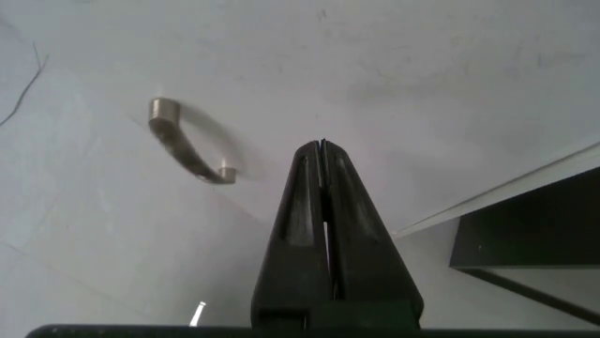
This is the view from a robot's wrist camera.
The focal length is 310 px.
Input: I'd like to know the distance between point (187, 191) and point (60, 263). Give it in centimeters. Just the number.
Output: 45.7
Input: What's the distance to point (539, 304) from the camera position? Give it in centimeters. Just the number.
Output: 80.3
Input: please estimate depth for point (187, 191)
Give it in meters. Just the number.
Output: 1.001
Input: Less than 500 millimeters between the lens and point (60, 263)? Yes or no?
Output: no
